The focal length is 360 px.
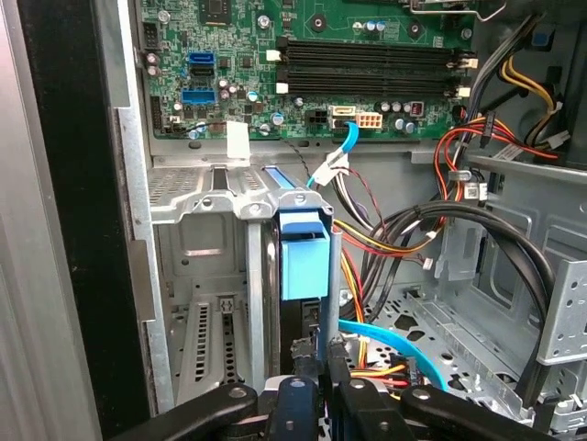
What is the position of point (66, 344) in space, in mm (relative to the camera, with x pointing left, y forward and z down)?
(196, 310, 103)

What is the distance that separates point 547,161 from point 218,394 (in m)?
0.33

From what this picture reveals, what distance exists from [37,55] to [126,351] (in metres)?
0.10

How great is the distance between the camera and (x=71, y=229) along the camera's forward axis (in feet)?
0.38

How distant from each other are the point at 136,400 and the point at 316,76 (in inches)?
8.99

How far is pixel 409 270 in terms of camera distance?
0.35 meters

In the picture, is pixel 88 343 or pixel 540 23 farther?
pixel 540 23

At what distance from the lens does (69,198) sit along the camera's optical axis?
113 millimetres

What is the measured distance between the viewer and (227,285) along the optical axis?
31.8 centimetres

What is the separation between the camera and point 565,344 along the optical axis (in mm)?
193

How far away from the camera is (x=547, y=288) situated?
0.702 feet

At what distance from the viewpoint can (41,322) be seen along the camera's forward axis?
0.986 feet

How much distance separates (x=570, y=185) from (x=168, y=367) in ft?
0.78

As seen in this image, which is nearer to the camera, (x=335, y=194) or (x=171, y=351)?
(x=171, y=351)

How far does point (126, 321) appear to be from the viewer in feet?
0.42

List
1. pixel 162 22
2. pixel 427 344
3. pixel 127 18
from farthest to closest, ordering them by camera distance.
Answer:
pixel 427 344 → pixel 162 22 → pixel 127 18

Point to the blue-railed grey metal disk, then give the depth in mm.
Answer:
[303,262], 155 mm

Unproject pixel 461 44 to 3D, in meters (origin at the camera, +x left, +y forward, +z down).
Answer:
(-0.132, 0.282, -0.142)
